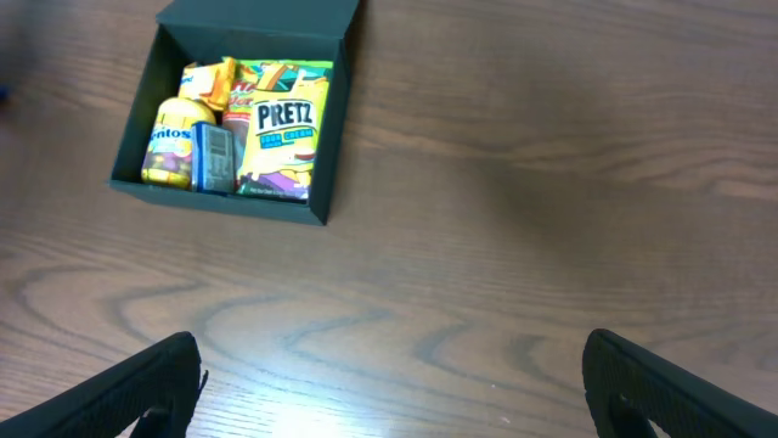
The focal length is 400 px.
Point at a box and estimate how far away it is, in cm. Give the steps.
Pixel: (244, 29)
Edge pixels: (138, 86), (344, 114)
Size in the image = sqrt((344 - 138)^2 + (114 - 86)^2) = 208 px
Actual size: about 21.1 cm
Depth = focal length * actual size / size in the image = 400 * 21.1 / 208 = 40.6 cm
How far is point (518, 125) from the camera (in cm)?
45.8
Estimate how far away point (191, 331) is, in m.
0.41
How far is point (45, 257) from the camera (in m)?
0.43
